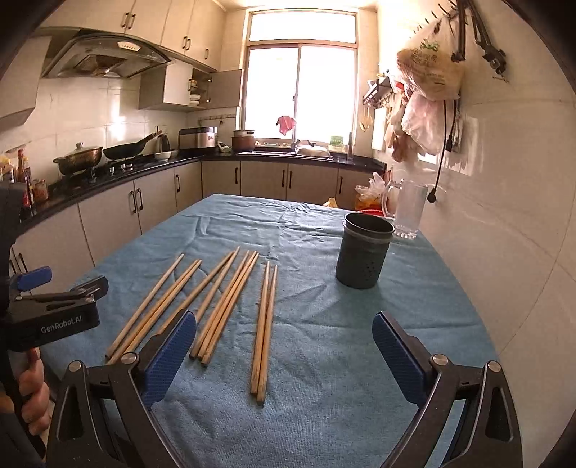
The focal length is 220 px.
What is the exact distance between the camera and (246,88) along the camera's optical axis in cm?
180.9

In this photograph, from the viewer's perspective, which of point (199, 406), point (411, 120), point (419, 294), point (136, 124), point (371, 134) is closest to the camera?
point (199, 406)

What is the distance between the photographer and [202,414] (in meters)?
0.144

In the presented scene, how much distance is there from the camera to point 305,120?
1.881m

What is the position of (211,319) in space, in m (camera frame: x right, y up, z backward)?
(-0.087, -0.086, -0.248)

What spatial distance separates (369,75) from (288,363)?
229.1 cm

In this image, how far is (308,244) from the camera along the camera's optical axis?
454 mm

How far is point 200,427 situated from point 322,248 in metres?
0.376

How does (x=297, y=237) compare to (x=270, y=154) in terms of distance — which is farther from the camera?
(x=270, y=154)

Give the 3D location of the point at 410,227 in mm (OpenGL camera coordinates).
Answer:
(345, 59, -529)

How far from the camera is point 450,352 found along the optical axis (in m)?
0.207

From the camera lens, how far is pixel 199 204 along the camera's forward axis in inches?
25.31

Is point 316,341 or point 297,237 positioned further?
point 297,237

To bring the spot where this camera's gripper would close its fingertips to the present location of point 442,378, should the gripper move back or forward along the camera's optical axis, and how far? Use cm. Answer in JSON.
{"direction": "back", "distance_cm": 7.7}

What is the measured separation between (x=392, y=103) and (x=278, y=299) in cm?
149.7

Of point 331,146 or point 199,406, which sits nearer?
point 199,406

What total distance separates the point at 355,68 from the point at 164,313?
235.9cm

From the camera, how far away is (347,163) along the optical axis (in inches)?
58.50

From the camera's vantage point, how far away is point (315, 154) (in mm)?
1602

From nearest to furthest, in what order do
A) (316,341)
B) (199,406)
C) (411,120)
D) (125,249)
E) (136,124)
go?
(199,406) → (316,341) → (125,249) → (411,120) → (136,124)

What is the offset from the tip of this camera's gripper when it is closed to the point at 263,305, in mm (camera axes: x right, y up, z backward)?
(-27, -37, -153)

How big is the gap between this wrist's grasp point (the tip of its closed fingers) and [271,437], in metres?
0.121

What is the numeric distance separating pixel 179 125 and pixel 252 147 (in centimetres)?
88.7

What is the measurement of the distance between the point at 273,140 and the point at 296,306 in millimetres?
2103

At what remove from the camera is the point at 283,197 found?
5.392 ft

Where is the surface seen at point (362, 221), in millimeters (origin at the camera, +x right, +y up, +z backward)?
(131, 46, -350)

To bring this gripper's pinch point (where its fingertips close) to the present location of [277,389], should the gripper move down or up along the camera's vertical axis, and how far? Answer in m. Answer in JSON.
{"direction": "down", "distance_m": 0.097}
